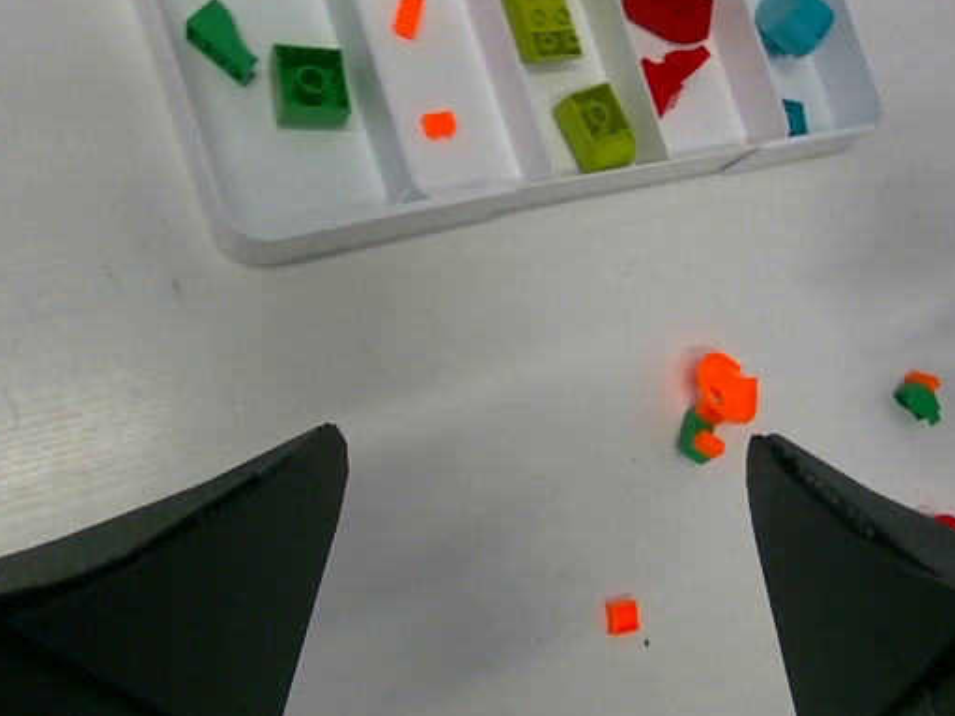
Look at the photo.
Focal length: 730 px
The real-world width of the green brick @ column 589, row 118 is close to 3.8 centimeters.
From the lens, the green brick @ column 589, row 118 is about 41.4 centimeters away.
